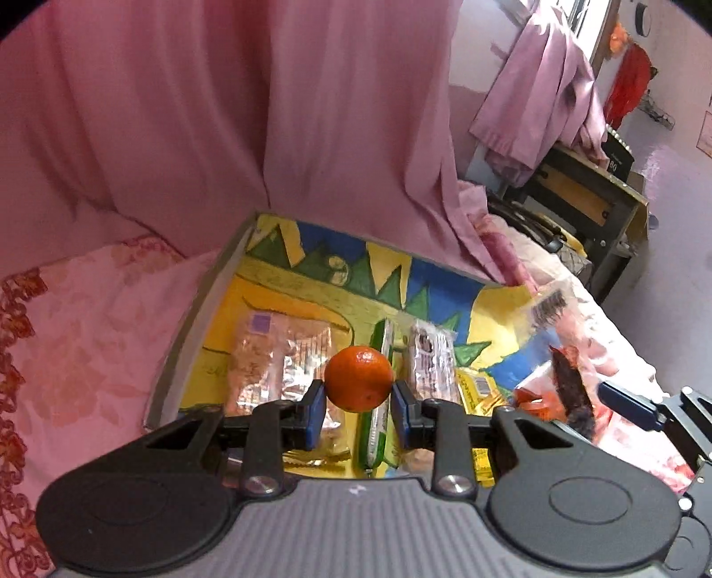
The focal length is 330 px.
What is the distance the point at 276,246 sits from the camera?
0.32 m

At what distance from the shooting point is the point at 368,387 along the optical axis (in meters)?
0.14

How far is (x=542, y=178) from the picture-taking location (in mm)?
779

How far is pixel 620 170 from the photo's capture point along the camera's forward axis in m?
0.69

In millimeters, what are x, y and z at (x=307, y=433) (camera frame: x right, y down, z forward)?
(-16, 40, 100)

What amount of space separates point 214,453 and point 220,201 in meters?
0.37

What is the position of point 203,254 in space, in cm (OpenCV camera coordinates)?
(-15.3, -5.4, 29.8)

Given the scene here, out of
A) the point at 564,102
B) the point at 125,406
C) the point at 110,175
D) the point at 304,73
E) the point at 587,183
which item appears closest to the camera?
the point at 125,406

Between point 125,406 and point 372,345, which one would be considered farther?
point 372,345

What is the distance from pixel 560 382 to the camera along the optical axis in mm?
177

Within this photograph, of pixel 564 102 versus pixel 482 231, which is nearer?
pixel 482 231

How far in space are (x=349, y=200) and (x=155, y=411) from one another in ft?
1.32

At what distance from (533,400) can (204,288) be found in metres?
0.29

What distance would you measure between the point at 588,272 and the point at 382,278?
1.652 ft

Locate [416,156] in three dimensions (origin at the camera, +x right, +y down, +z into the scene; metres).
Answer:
(0.085, -0.225, 0.446)

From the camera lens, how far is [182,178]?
325 mm

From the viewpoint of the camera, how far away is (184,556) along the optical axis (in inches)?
1.42

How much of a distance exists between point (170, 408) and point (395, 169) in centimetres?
44.1

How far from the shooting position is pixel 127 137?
0.798ft

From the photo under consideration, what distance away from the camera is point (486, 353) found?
12.87 inches

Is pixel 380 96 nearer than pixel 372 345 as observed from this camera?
No

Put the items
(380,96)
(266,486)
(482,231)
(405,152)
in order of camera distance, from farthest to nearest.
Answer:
(482,231) > (405,152) > (380,96) > (266,486)

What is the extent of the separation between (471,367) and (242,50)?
432mm
